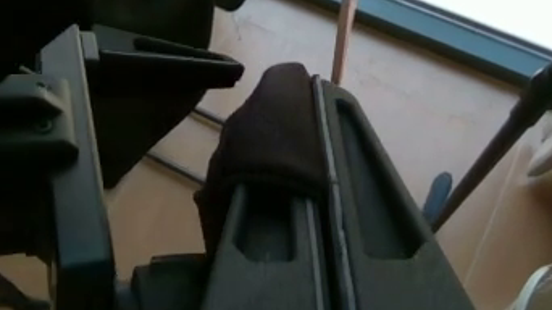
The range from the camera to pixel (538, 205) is 1.22 meters.
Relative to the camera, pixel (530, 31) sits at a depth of 1.33 meters.
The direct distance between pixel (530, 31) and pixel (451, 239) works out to 0.59 meters.
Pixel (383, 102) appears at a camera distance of 1.30 meters.
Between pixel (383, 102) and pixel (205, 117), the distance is 0.45 meters.
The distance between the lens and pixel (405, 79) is 1.31 meters.
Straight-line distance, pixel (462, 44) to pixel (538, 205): 0.43 meters.
